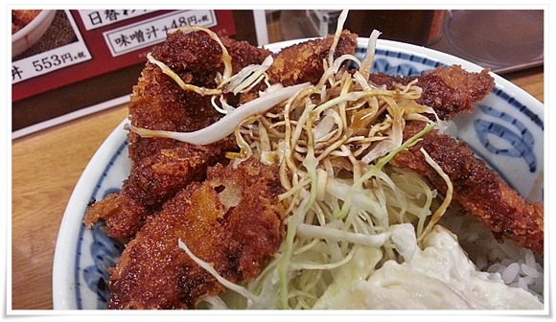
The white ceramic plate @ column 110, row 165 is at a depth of 10 in.
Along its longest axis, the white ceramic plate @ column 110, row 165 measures 6 in.
